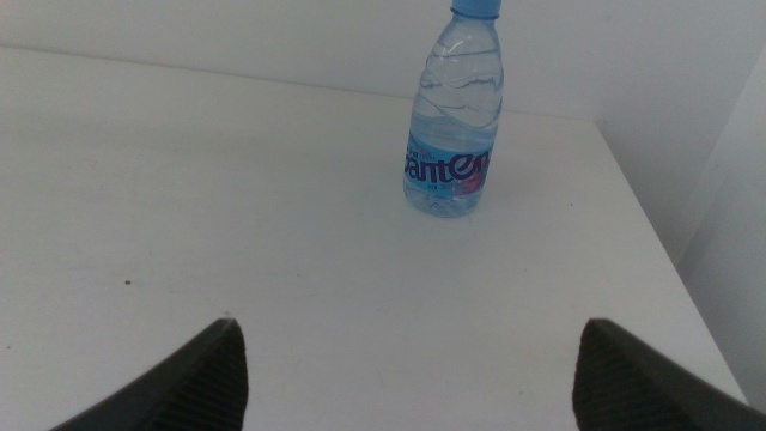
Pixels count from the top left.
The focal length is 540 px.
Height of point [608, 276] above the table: 0cm.
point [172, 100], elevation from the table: 0cm.
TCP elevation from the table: 14cm.
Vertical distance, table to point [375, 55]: 4cm.
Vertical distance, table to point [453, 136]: 7cm.
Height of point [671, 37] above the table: 10cm.
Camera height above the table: 24cm.
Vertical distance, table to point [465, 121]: 8cm.
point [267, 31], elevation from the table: 5cm.
